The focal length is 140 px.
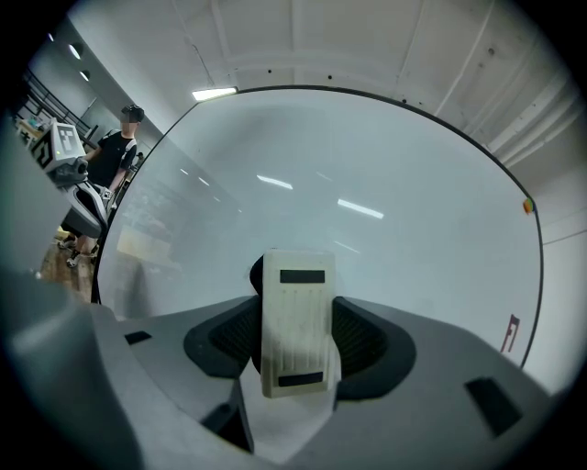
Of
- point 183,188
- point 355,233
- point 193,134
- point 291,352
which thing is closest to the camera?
point 291,352

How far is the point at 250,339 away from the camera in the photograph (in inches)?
3.03

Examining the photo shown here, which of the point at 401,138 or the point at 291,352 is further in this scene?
the point at 401,138

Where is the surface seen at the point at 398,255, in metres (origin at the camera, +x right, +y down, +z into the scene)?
(0.097, 0.023, 0.111)

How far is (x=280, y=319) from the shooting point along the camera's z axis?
82 mm

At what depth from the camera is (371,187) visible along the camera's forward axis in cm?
13.7

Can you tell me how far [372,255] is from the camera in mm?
116

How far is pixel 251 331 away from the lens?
3.10 inches

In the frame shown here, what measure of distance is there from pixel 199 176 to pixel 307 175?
0.600 ft

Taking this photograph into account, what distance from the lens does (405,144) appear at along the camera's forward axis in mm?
147

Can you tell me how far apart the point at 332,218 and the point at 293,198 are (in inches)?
1.88

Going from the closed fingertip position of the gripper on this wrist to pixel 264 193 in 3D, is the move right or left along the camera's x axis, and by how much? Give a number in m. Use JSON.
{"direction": "left", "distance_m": 0.028}

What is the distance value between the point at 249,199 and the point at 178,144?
0.357m

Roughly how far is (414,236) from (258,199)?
0.172 metres

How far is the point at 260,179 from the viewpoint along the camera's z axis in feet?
0.549

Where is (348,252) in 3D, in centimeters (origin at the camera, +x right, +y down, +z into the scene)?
(4.9, 2.0, 12.1)

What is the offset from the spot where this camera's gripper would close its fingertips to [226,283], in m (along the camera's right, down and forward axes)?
(-0.065, 0.003, 0.026)

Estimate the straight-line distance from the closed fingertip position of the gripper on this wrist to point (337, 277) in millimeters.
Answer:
48

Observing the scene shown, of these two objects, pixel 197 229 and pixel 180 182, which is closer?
pixel 197 229

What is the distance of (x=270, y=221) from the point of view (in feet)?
0.478

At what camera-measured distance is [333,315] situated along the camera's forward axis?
0.085 m

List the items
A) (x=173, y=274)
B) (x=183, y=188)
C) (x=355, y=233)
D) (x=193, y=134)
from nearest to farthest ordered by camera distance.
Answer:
(x=355, y=233) < (x=173, y=274) < (x=183, y=188) < (x=193, y=134)

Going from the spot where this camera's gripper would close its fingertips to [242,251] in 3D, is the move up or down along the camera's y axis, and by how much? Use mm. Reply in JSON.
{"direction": "up", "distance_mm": 30}

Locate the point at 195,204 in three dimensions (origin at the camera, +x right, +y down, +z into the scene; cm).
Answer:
(-14.7, -3.9, 17.9)

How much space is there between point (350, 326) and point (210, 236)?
169mm

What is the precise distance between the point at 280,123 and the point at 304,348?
29.4 centimetres
